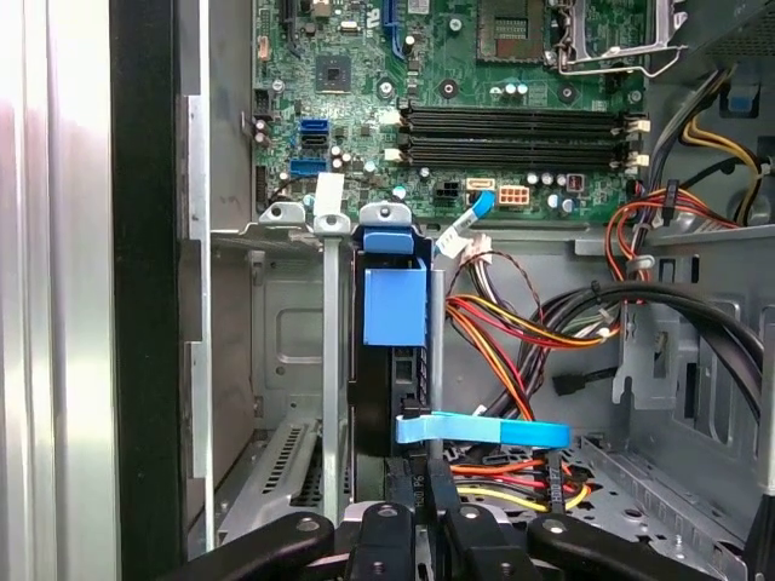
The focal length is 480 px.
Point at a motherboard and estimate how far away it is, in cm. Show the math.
Location: (437, 102)
Edges: (253, 111), (639, 111)
Apparent size = 639 − 253 = 386 px
True size ≈ 24.1 cm
Distance = focal length × true size ÷ apparent size = 480 × 24.1 ÷ 386 = 30.0 cm
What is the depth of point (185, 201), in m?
0.15
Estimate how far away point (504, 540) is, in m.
0.10
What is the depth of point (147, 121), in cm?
14.0
